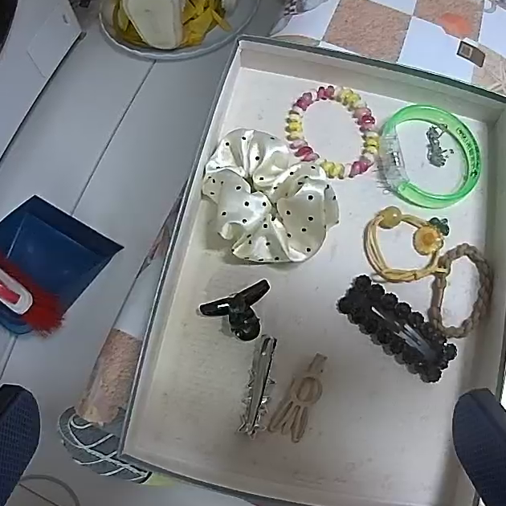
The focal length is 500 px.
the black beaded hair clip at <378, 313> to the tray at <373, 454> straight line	89 millimeters
